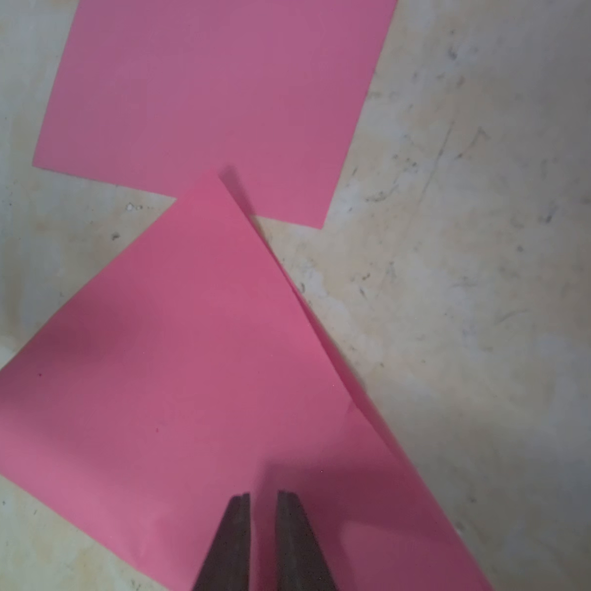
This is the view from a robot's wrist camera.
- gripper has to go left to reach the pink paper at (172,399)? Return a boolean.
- True
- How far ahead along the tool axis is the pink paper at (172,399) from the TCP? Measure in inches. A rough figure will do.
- Around 1 in.
